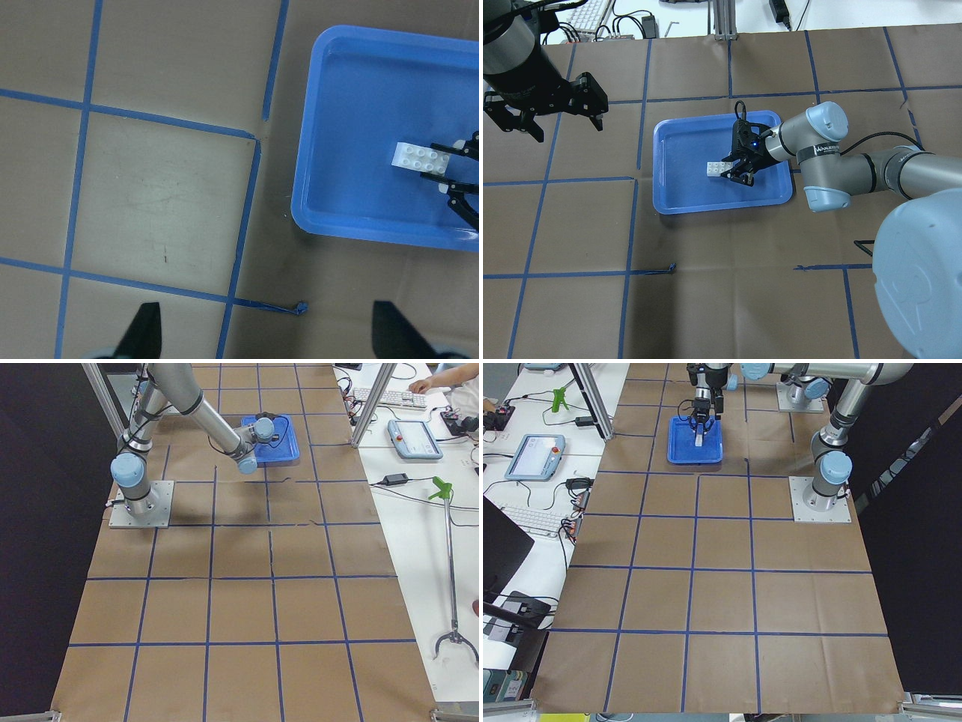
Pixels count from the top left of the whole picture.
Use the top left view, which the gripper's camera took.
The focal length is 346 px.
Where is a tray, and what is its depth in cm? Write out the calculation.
Location: (375, 228)
Endpoints: (383, 241), (406, 33)
Size in pixels = √((406 - 383)² + (241 - 33)²) = 209 px
Actual size ≈ 26.6 cm
Distance from the camera = focal length · actual size / size in pixels = 346 · 26.6 / 209 = 44.0 cm
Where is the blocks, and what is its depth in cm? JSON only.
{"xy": [419, 156], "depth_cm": 45.5}
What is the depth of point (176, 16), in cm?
45.6
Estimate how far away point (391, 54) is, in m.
0.453
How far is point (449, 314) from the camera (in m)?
0.504
